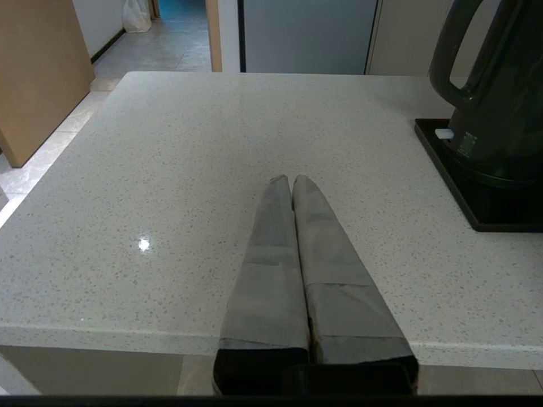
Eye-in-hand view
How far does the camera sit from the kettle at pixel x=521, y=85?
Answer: Looking through the camera, the kettle at pixel x=521, y=85 is about 41.3 centimeters away.
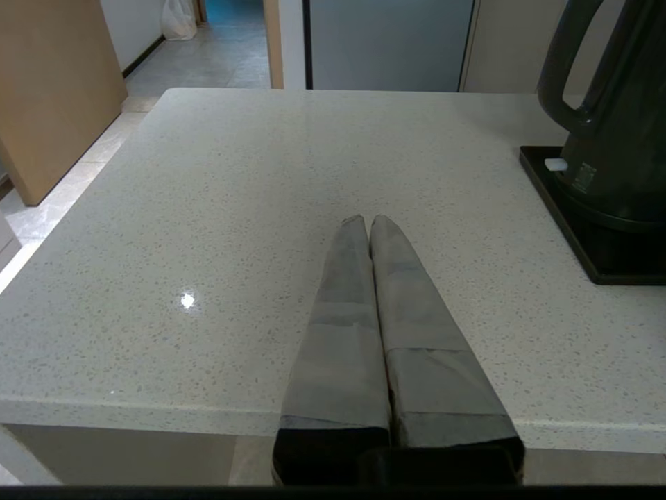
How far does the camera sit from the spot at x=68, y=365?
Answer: Looking through the camera, the spot at x=68, y=365 is about 35.9 centimeters away.
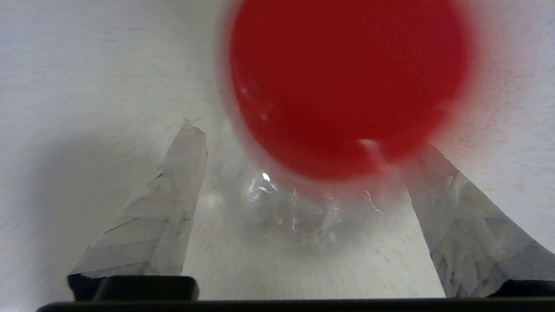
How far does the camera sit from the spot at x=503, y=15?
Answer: Looking through the camera, the spot at x=503, y=15 is about 26.7 centimeters away.
